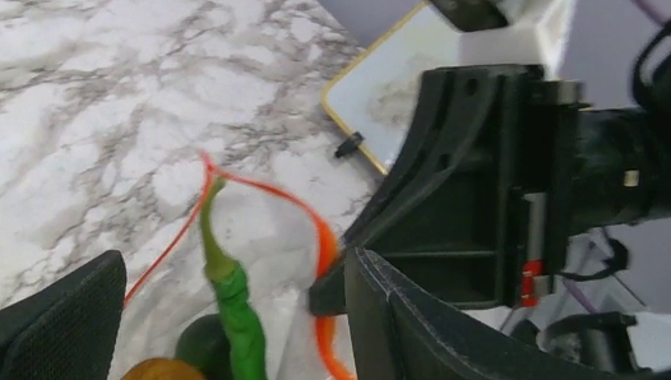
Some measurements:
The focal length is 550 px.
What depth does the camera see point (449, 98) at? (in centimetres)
25.1 cm
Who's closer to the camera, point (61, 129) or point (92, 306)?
point (92, 306)
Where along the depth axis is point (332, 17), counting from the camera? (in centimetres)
80.3 cm
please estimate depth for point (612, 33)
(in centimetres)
67.5 cm
